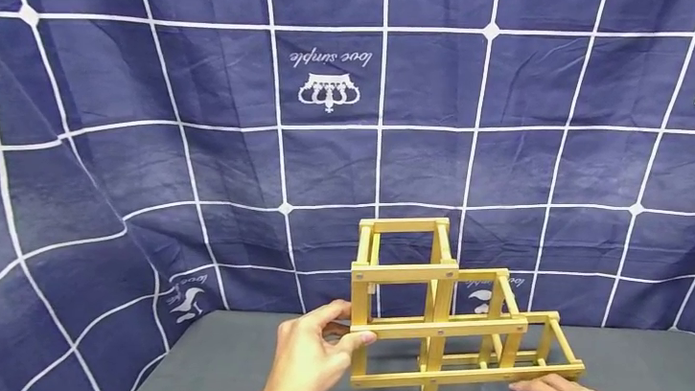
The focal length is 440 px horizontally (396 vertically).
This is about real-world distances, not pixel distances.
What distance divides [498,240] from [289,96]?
0.436 meters

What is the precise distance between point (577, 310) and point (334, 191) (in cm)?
54.5

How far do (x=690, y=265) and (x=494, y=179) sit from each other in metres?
0.409

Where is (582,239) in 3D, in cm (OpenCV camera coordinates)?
(42.2, 8.7, 73.0)

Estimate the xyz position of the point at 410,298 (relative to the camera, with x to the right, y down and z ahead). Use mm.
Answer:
(127, 235, 896)

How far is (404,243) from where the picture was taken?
80.4 centimetres

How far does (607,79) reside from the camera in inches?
24.36

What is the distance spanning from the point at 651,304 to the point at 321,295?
0.658 m

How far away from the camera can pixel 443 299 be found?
53.9 centimetres

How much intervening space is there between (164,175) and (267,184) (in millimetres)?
161

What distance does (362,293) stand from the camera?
20.95 inches

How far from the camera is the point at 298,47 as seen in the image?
0.649 m

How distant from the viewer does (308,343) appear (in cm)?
50.7

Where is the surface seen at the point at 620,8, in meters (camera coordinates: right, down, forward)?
(0.381, -0.296, 0.567)

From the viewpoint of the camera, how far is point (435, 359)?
0.589m

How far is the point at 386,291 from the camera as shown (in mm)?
879

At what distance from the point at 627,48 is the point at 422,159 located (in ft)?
1.193

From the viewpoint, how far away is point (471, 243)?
30.23 inches
